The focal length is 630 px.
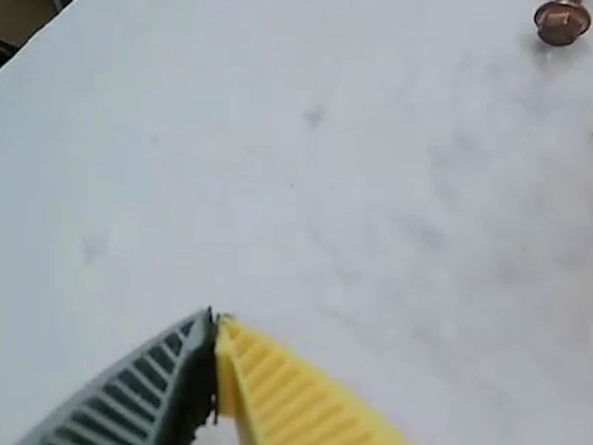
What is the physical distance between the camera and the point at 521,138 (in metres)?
0.249

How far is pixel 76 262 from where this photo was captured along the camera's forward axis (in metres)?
0.343

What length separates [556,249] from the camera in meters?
0.230

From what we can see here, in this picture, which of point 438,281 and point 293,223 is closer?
point 438,281

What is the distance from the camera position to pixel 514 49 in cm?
26.2

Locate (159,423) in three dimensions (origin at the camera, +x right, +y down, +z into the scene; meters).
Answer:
(-0.020, 0.030, 0.094)

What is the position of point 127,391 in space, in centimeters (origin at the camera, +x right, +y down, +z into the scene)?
(-2.7, 2.7, 9.9)

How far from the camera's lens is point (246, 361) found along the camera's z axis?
11.4cm

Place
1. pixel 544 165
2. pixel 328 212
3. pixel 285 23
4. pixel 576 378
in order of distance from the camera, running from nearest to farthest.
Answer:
pixel 576 378 < pixel 544 165 < pixel 328 212 < pixel 285 23

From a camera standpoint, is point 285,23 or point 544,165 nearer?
point 544,165

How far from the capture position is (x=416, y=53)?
0.283m

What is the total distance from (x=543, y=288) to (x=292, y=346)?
0.100m

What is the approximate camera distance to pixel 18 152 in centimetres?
40.3

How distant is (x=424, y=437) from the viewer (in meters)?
0.231

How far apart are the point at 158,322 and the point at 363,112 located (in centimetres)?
14.0

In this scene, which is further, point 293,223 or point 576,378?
point 293,223

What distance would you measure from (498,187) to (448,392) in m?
0.079

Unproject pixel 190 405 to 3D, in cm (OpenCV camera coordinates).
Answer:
(-1.8, 3.2, 10.9)

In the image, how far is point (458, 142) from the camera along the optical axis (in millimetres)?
260

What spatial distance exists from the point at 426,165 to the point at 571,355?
0.090 m

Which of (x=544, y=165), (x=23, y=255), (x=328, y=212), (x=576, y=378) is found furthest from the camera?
(x=23, y=255)

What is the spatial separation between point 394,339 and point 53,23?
33.8 cm

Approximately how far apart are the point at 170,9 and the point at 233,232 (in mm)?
163
